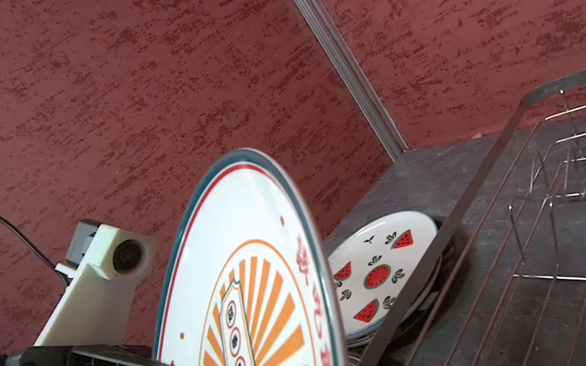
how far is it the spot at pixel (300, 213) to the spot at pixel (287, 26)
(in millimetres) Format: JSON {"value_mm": 779}
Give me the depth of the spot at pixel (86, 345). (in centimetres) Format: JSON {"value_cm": 23.7}
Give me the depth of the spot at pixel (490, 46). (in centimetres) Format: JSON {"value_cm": 57.0}
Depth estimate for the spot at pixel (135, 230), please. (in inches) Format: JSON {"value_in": 27.4}
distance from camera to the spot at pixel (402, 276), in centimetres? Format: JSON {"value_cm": 44.0}
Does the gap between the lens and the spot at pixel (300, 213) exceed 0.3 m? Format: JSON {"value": false}
